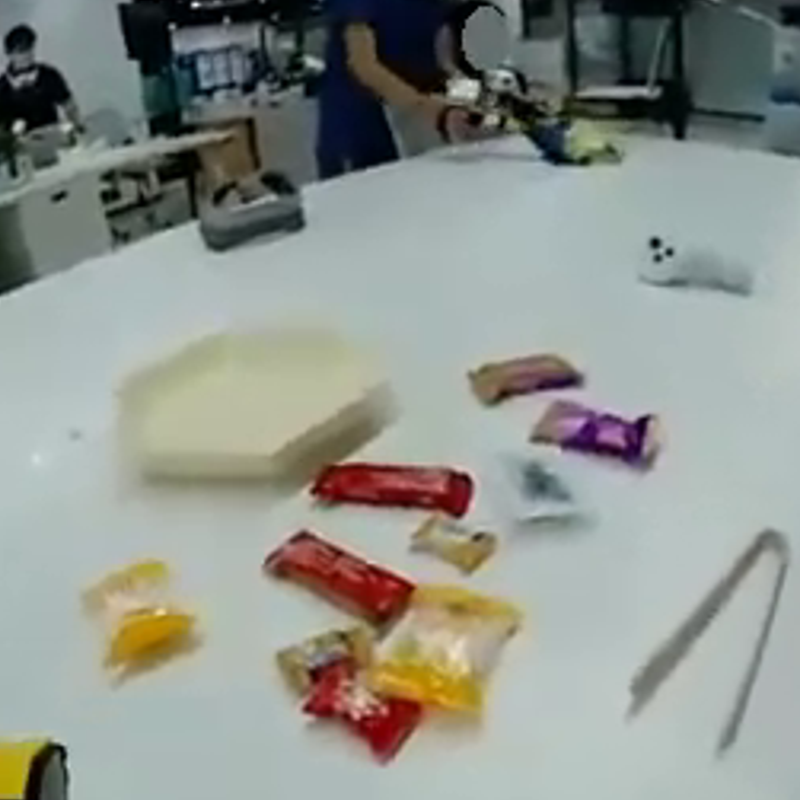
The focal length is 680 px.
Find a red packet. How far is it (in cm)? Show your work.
Position in the image: (428, 489)
Endpoints: (317, 478), (470, 493)
Size in the image = sqrt((470 - 317)^2 + (493 - 478)^2) = 154 px
True size ≈ 9.4 cm
Depth = focal length * true size / size in the image = 680 * 9.4 / 154 = 41.5 cm
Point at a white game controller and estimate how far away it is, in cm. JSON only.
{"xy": [667, 266], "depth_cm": 70.0}
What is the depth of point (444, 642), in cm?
28.7
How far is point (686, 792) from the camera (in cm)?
22.8
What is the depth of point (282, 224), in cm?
100.1
